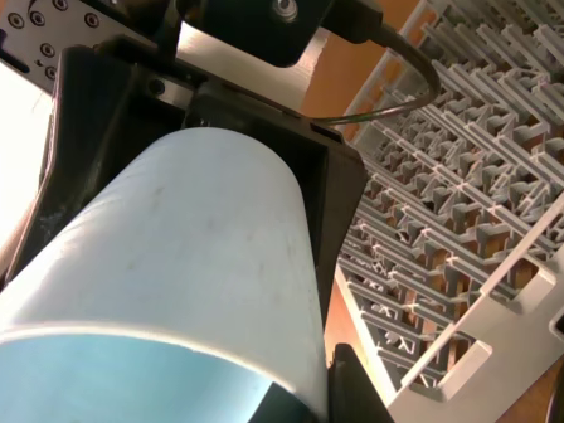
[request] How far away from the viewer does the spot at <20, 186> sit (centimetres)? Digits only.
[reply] 24.9
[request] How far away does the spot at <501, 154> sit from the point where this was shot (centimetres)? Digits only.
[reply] 42.2
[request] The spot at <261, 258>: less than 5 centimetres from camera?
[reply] no
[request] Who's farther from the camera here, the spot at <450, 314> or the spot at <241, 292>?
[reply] spot at <450, 314>
